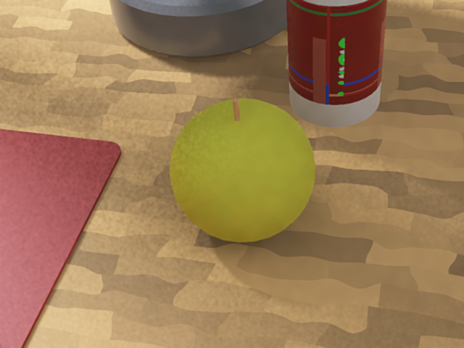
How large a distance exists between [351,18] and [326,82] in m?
0.038

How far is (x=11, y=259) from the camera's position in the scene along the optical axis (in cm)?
34.2

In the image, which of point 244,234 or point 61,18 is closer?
point 244,234

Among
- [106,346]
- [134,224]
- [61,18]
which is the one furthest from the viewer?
[61,18]

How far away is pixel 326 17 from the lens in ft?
1.134

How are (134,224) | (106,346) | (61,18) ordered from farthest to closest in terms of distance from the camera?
(61,18), (134,224), (106,346)

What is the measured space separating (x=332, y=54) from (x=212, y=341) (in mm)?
147

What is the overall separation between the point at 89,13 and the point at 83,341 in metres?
0.251

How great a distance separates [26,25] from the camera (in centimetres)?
48.6

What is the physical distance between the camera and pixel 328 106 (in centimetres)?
38.2

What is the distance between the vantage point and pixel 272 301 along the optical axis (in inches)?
12.47

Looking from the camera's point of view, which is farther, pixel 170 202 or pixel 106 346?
pixel 170 202

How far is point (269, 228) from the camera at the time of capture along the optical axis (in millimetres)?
315

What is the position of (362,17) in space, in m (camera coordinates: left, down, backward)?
(-0.060, -0.072, -0.346)

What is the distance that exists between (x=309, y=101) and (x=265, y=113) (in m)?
0.076

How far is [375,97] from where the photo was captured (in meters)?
0.391

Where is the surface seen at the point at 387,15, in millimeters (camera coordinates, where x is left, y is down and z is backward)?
(-95, -97, -460)

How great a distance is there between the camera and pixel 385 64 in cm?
42.6

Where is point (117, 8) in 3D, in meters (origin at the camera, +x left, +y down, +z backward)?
(0.068, -0.099, -0.448)

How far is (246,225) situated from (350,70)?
105 millimetres

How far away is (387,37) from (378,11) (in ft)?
0.316

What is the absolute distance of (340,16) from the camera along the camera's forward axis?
0.344 meters

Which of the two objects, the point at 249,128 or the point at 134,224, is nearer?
the point at 249,128
